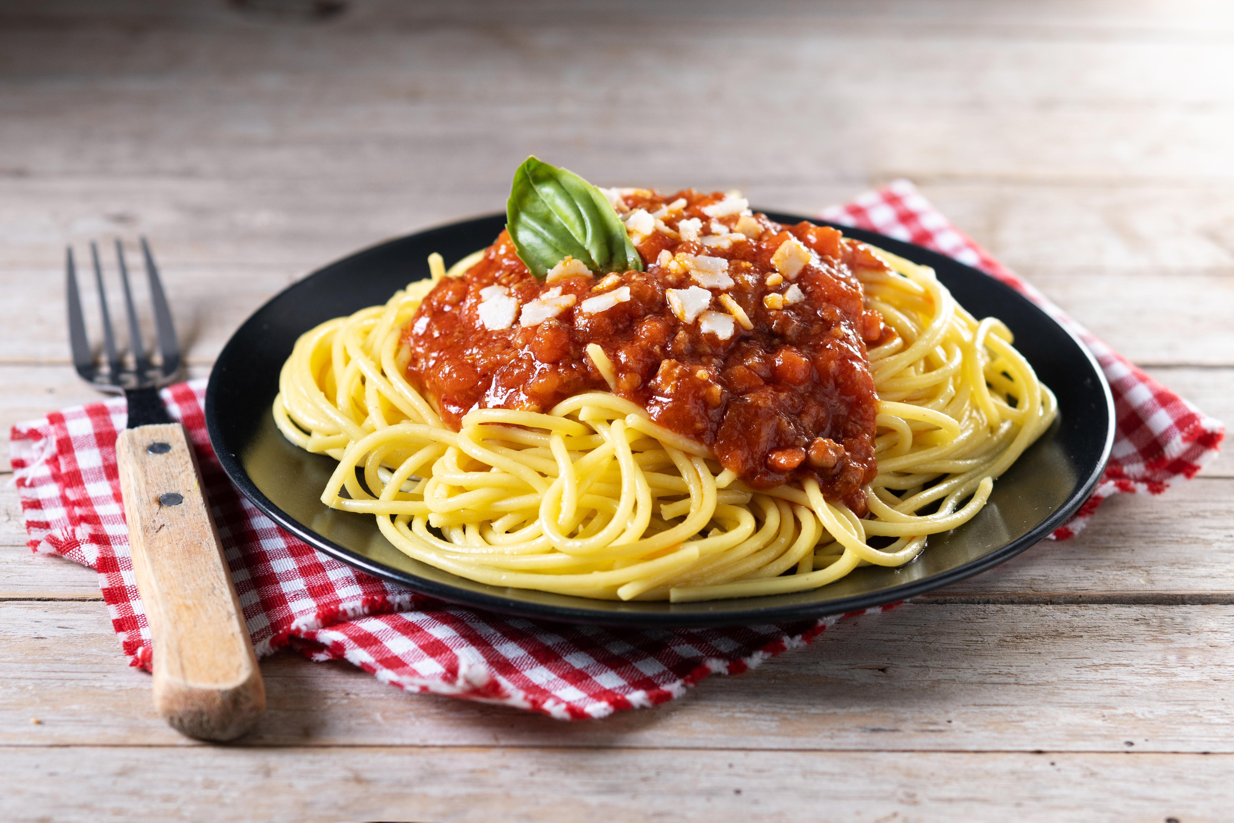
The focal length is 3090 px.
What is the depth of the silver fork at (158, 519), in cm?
68.0
